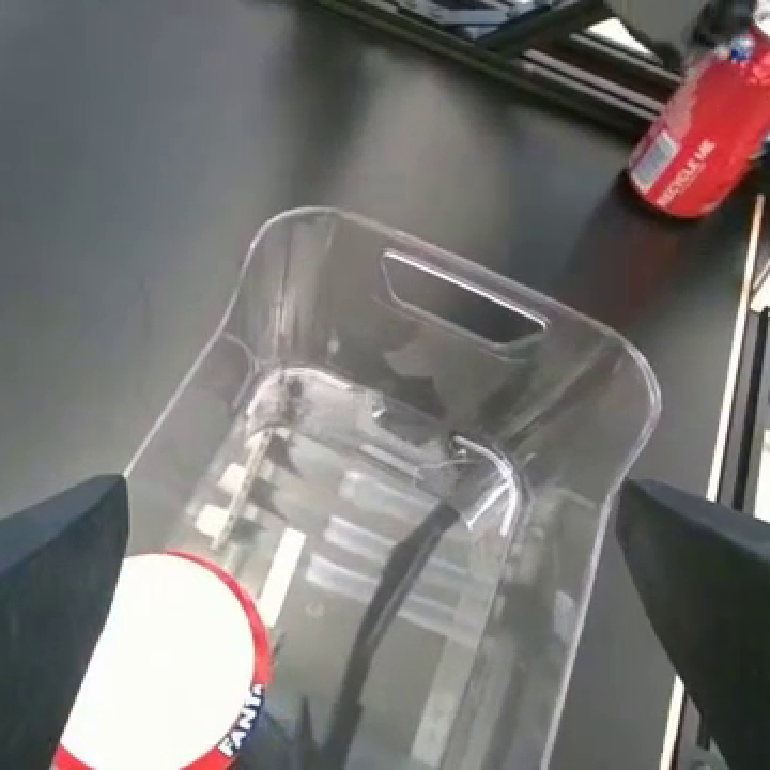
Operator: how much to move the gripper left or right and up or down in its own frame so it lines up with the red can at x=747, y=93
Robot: 230 mm to the right / 81 mm up.
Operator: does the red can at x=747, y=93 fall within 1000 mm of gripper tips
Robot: Yes.
